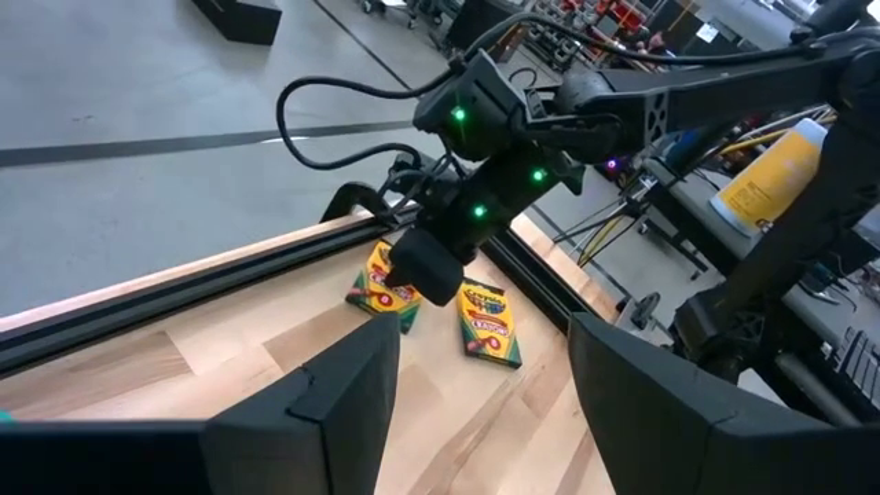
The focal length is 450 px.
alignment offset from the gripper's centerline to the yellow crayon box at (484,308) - right by 36 millimeters / down by 186 millimeters
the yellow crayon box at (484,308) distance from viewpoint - 523 millimeters
